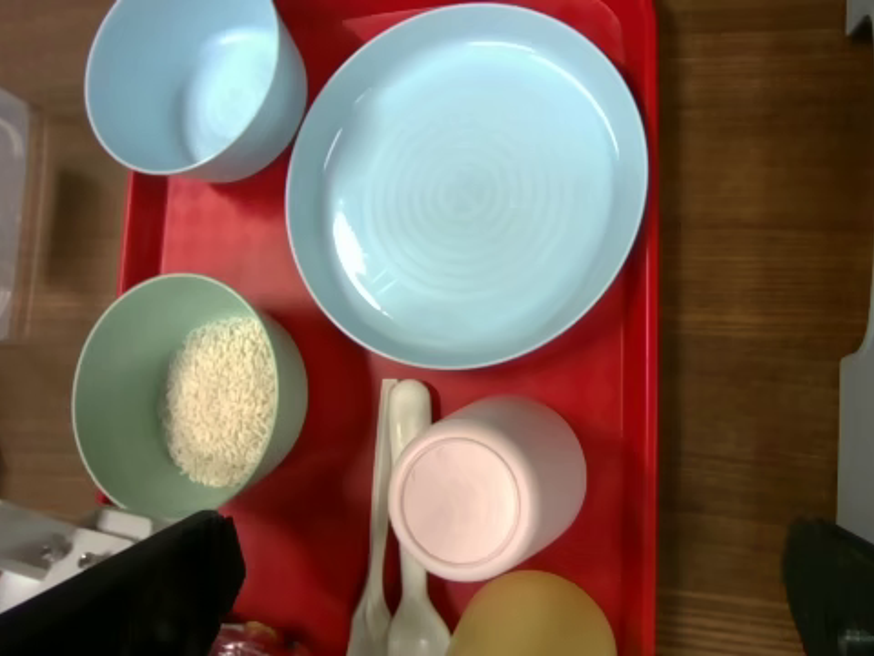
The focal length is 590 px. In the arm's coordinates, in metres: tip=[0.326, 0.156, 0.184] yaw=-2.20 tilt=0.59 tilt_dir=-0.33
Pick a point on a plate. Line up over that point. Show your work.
Plate: at (467, 183)
Spot straight below the gripper: (592, 451)
Gap right in the image ≈ -0.064 m
Gap up in the image ≈ 0.137 m
Image right, in the arm's axes = (cos(yaw), sin(yaw)) = (cos(-2.20), sin(-2.20)) = (-0.589, -0.808)
Image up, in the arm's axes = (-sin(yaw), cos(yaw)) = (0.808, -0.589)
Move = gap right × image right + gap up × image up = -0.064 × (-0.589, -0.808) + 0.137 × (0.808, -0.589) = (0.148, -0.029) m
New position = tip + move = (0.326, 0.156) + (0.148, -0.029) = (0.474, 0.127) m
Length of the move = √(0.148² + (-0.029)²) = 0.151 m
Lined up before moving (within 0.02 m)? 0.151 ≥ 0.02, so no
